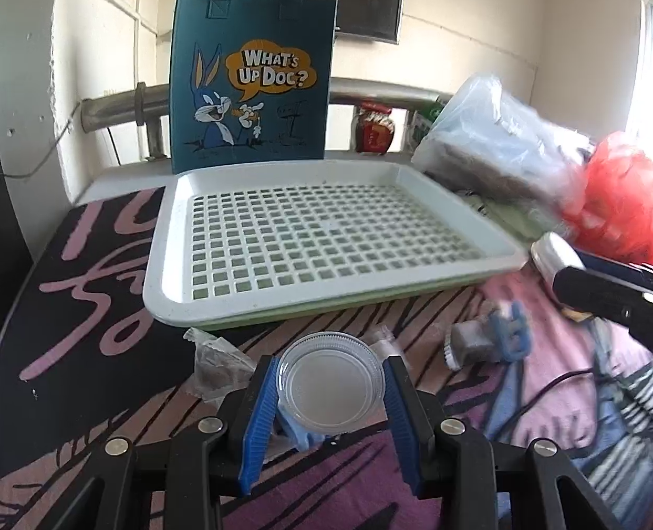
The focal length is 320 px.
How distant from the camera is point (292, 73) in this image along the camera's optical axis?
44.4 cm

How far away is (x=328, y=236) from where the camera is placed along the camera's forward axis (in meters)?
0.295

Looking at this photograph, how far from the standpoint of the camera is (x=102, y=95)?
48.6 centimetres

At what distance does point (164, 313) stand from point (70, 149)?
42.1 cm

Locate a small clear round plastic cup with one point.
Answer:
[331, 393]

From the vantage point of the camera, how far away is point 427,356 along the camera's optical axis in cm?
20.2

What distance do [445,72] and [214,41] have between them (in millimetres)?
1804

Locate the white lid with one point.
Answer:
[548,250]

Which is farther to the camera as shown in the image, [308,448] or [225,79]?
[225,79]

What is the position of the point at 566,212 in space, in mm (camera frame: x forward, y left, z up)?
(396, -371, 87)

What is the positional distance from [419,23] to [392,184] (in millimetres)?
1703

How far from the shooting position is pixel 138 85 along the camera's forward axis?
0.417 meters

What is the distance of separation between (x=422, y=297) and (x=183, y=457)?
0.222 metres

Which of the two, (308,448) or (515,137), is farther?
(515,137)

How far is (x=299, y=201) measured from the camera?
35.4 centimetres

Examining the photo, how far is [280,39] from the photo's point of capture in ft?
1.341

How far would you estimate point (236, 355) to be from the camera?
15.0cm

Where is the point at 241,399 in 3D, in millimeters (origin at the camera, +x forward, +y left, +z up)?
(92, 26, -41)

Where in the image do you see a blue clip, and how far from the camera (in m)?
(510, 336), 0.190 m

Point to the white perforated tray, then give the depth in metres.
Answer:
(179,265), 0.231 metres

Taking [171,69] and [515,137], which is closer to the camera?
[171,69]
